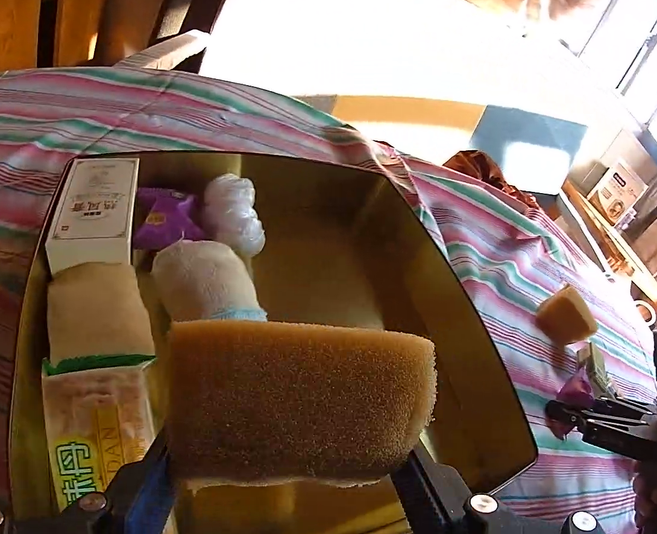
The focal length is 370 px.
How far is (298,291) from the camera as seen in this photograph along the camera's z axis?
10.68 inches

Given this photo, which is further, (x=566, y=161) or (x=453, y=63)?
(x=566, y=161)

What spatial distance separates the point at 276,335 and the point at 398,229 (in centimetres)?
24.6

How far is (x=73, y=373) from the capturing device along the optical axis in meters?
0.128

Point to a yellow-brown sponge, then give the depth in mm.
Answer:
(300, 396), 92 mm

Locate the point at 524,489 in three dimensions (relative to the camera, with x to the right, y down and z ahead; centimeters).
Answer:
(15.9, 16.1, 22.0)

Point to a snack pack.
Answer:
[96,434]

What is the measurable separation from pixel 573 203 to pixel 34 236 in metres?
1.528

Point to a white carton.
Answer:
(96, 214)

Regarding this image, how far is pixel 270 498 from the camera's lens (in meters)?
0.163

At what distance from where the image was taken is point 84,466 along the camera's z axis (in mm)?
110

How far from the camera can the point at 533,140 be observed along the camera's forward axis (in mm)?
950

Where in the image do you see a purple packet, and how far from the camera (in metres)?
[161,211], 0.237 metres

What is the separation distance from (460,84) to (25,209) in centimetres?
100.4

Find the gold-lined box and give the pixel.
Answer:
[469, 330]

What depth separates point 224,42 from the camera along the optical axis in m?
0.837

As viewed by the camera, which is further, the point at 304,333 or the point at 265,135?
the point at 265,135

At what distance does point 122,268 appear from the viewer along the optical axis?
0.185m

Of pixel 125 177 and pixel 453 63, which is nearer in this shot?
pixel 125 177

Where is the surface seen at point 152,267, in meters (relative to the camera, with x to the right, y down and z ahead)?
(-0.105, -0.003, 0.206)

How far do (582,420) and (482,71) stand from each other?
933 mm

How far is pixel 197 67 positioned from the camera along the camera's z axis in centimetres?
86.6
